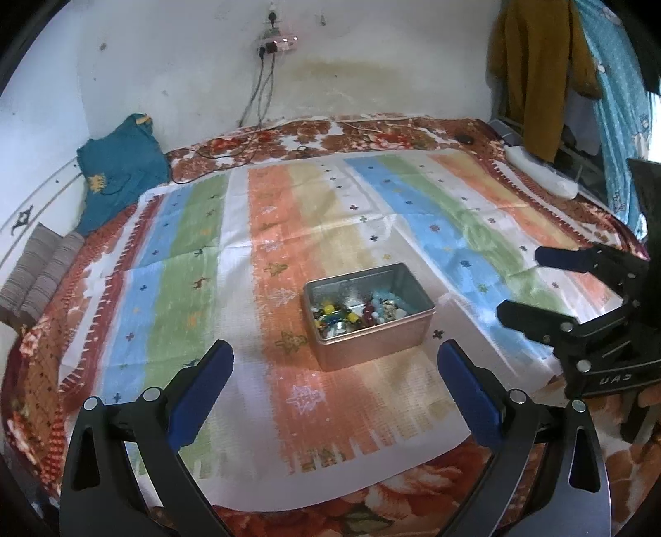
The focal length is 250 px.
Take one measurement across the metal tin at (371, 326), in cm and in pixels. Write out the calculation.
Physical span ≈ 11.3 cm
Endpoints: (360, 271), (378, 357)
Span in pixels = sqrt((378 - 360)^2 + (357 - 271)^2) = 88 px
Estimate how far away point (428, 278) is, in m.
0.391
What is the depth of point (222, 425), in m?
0.225
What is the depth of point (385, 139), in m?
0.912
